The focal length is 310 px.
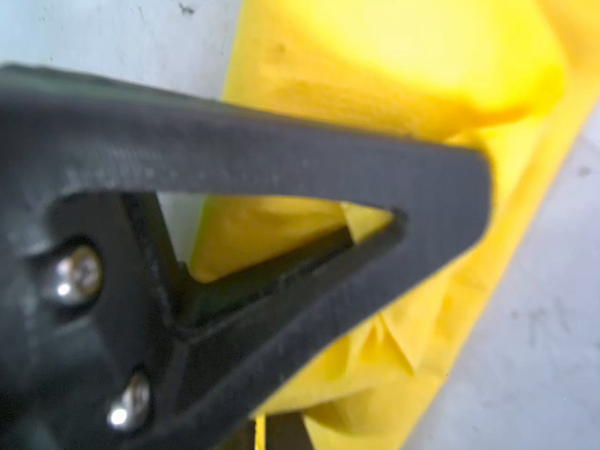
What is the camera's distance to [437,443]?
0.286ft

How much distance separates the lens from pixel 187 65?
93mm

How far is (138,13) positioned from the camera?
97 mm

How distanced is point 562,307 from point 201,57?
10.5 centimetres

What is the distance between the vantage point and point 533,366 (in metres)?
0.075

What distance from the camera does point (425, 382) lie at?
8.1cm

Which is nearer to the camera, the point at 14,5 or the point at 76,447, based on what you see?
the point at 76,447

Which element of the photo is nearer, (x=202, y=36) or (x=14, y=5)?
(x=202, y=36)

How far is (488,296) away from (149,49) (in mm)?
117

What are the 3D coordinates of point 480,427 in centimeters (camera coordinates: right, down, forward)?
(4.1, 4.3, 8.2)

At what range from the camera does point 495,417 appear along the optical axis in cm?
8.1

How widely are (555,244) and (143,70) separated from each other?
0.121 metres

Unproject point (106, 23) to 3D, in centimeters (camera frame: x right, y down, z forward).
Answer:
(-7.2, -7.0, 10.3)

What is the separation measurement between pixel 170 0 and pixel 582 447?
0.481 ft

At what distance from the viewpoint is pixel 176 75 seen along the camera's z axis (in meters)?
0.095

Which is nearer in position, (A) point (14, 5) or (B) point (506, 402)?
(B) point (506, 402)

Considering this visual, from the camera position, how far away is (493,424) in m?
0.081
